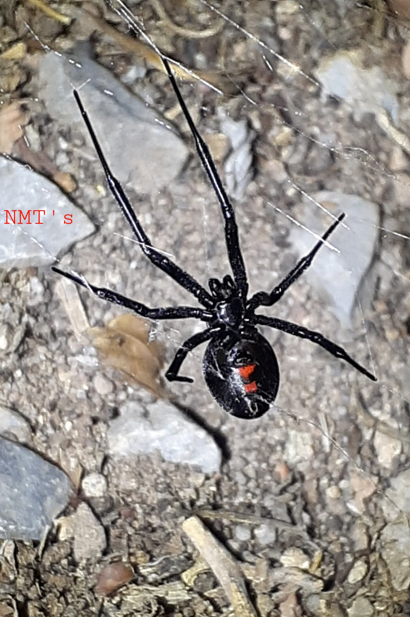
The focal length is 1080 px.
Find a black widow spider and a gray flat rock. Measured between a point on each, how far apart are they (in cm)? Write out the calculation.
Black widow spider: at (223, 307), depth ~ 11.0 cm
Gray flat rock: at (113, 120), depth ~ 11.2 cm
Gap in the image plane ~ 2.2 cm
Depth gap = 11.2 - 11.0 = 0.2 cm
Distance = sqrt(gap in the image plane**2 + depth gap**2) = sqrt(2.2**2 + 0.2**2) = 2.2 cm
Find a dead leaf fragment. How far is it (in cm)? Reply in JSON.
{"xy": [131, 350], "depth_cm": 11.2}
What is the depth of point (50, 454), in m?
0.11
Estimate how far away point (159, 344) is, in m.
0.11
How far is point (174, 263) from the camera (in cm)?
11.1
